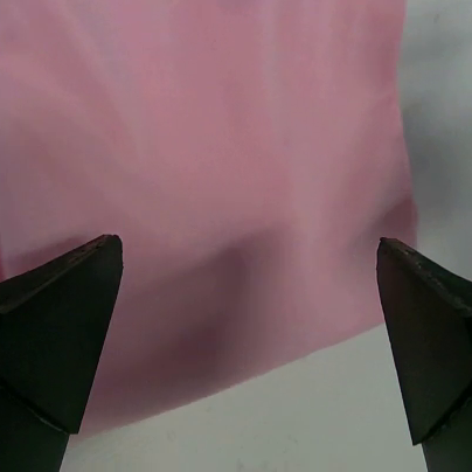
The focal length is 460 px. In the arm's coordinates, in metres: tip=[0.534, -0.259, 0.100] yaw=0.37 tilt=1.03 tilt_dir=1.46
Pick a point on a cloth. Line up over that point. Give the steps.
Cloth: pixel (193, 109)
Where the gripper would land: (152, 229)
Offset right in the image ≈ 0.021 m
Offset up in the image ≈ 0.057 m
Image right, in the arm's axes = (cos(yaw), sin(yaw)) = (cos(0.37), sin(0.37)) = (0.932, 0.362)
Image up, in the arm's axes = (-sin(yaw), cos(yaw)) = (-0.362, 0.932)
Move = offset right × image right + offset up × image up = 0.021 × (0.932, 0.362) + 0.057 × (-0.362, 0.932) = (-0.001, 0.061) m
Target = tip + move = (0.534, -0.259) + (-0.001, 0.061) = (0.533, -0.198) m
Distance to move = √((-0.001)² + 0.061²) = 0.061 m
Lined up before moving (within 0.02 m)? 0.061 ≥ 0.02, so no
